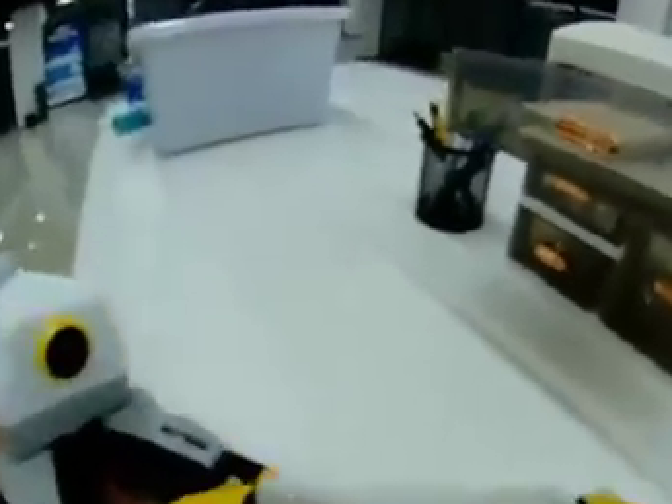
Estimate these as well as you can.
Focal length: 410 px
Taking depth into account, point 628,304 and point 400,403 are 197 mm apart.
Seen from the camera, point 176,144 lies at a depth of 691 mm.
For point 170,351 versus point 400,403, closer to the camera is point 400,403.
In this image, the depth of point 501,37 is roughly 4724 mm.
